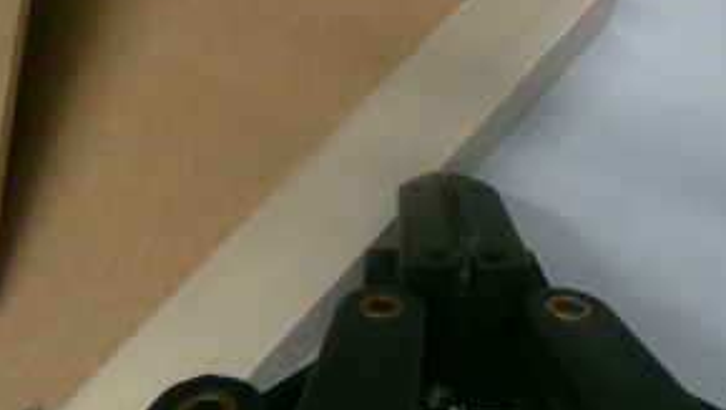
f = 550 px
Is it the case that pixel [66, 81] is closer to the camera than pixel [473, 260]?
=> no
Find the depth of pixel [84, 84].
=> 165mm
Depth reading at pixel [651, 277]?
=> 135mm
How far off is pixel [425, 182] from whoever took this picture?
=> 101mm
